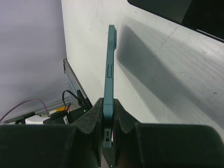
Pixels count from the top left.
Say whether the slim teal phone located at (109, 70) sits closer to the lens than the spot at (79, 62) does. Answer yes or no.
yes

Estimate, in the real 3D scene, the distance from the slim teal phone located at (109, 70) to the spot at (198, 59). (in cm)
Close to 8.1 cm.

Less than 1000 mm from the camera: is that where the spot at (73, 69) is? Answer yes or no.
yes

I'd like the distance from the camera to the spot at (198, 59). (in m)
Close to 0.122 m.

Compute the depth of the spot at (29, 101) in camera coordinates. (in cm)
Estimated at 71.5 cm.

